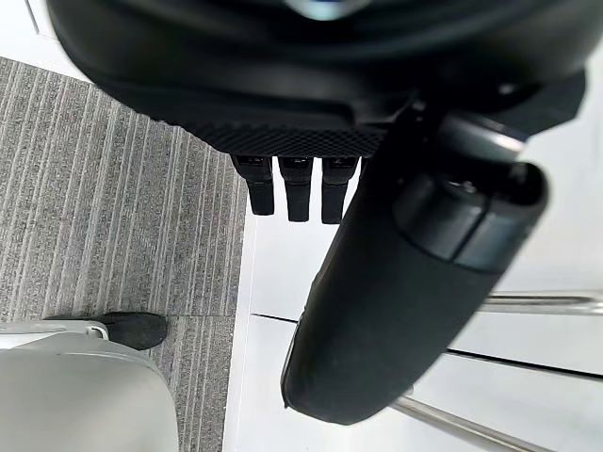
How far does the camera sit from the point at (107, 273) (mm)? Return JSON. -> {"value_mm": 522}
Which one's nearer, the point at (585, 374) or the point at (24, 318)? Return JSON. -> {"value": "point at (585, 374)"}
is the point at (12, 83) behind the point at (583, 133) depth-wise
Return JSON. -> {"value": true}
Taking depth into account, what's the distance between the point at (12, 83) and the point at (583, 133) (mm)? Return JSON. -> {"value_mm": 805}
Distance of the point at (89, 210) relative to the point at (107, 273) (mm)? Return JSON. -> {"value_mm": 123}
How much is the distance from the point at (585, 374) to the point at (220, 307) (mm)? Return JSON. -> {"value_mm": 590}
For this image, determine the depth of the point at (89, 210). Give it in mm. Return JSON. -> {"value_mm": 522}
